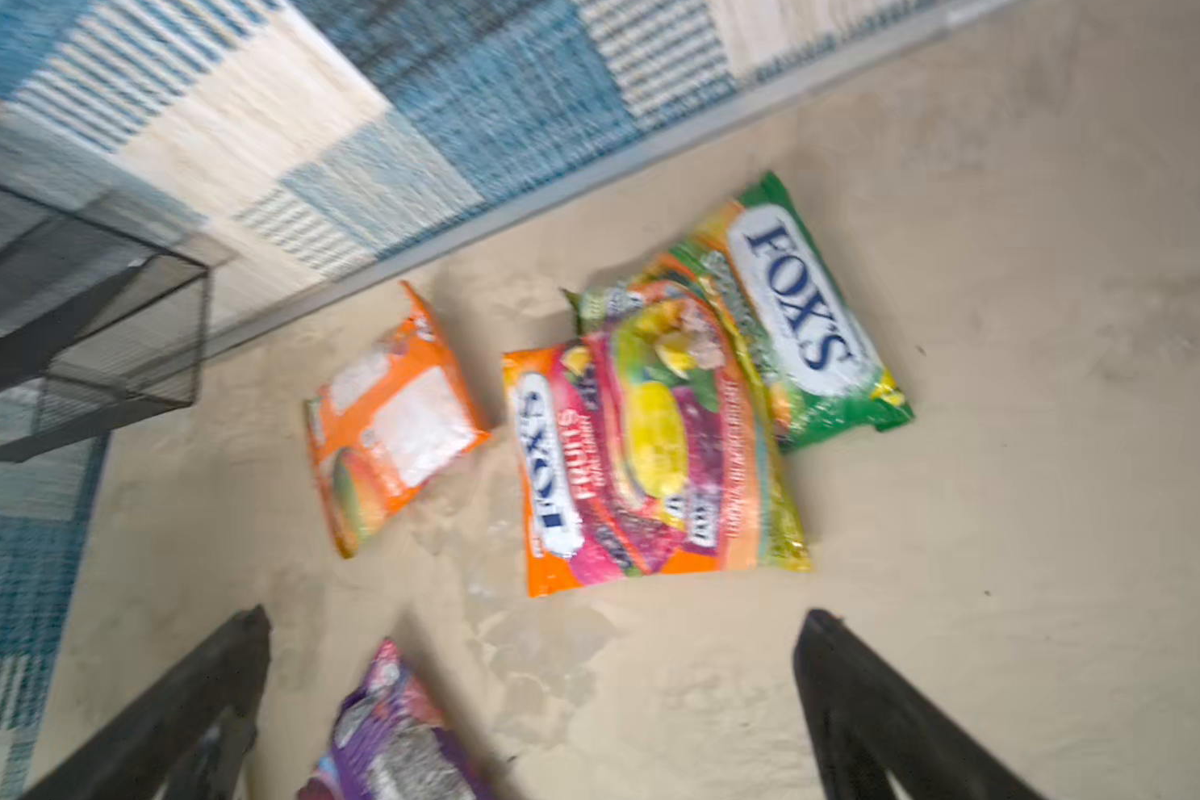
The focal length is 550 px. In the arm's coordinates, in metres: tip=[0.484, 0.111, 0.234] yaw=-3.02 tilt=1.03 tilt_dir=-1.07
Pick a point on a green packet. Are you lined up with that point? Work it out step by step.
Green packet: at (804, 313)
Going straight down, the gripper lands at: (764, 627)
Error right in the image ≈ 0.049 m
Error up in the image ≈ 0.127 m
Image right, in the arm's axes = (cos(yaw), sin(yaw)) = (cos(-3.02), sin(-3.02)) = (-0.993, -0.121)
Image up, in the arm's axes = (-sin(yaw), cos(yaw)) = (0.121, -0.993)
Move = error right · image right + error up · image up = 0.049 · (-0.993, -0.121) + 0.127 · (0.121, -0.993) = (-0.033, -0.132) m
New position = tip + move = (0.484, 0.111) + (-0.033, -0.132) = (0.451, -0.021) m
Length of the move = √((-0.033)² + (-0.132)²) = 0.136 m
Lined up (within 0.02 m)? 0.136 ≥ 0.02, so no
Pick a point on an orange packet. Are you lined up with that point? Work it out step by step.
Orange packet: at (395, 420)
Going straight down, the gripper lands at: (764, 627)
Error right in the image ≈ -0.215 m
Error up in the image ≈ 0.122 m
Image right, in the arm's axes = (cos(yaw), sin(yaw)) = (cos(-3.02), sin(-3.02)) = (-0.993, -0.121)
Image up, in the arm's axes = (-sin(yaw), cos(yaw)) = (0.121, -0.993)
Move = error right · image right + error up · image up = -0.215 · (-0.993, -0.121) + 0.122 · (0.121, -0.993) = (0.228, -0.095) m
New position = tip + move = (0.484, 0.111) + (0.228, -0.095) = (0.712, 0.016) m
Length of the move = √(0.228² + (-0.095)²) = 0.247 m
Lined up (within 0.02 m)? 0.247 ≥ 0.02, so no
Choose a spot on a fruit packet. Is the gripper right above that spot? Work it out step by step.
Fruit packet: at (644, 455)
Going straight down, the gripper lands at: (764, 627)
Error right in the image ≈ -0.035 m
Error up in the image ≈ 0.072 m
Image right, in the arm's axes = (cos(yaw), sin(yaw)) = (cos(-3.02), sin(-3.02)) = (-0.993, -0.121)
Image up, in the arm's axes = (-sin(yaw), cos(yaw)) = (0.121, -0.993)
Move = error right · image right + error up · image up = -0.035 · (-0.993, -0.121) + 0.072 · (0.121, -0.993) = (0.043, -0.067) m
New position = tip + move = (0.484, 0.111) + (0.043, -0.067) = (0.527, 0.044) m
Length of the move = √(0.043² + (-0.067)²) = 0.080 m
Lined up (within 0.02 m)? 0.080 ≥ 0.02, so no
